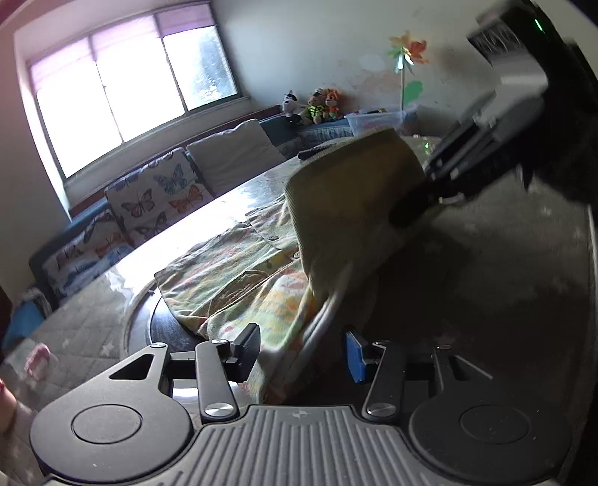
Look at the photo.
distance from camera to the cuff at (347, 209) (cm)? 17.8 centimeters
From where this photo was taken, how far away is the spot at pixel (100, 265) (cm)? 130.4 centimeters
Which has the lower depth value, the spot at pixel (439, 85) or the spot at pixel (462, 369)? the spot at pixel (462, 369)
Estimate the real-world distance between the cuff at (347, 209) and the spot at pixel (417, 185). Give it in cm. 6.1 centimeters
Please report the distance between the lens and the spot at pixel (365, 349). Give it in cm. 10.7 centimeters
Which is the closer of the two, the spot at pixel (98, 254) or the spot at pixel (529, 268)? the spot at pixel (529, 268)
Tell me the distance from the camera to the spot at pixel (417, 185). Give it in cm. 18.9 centimeters
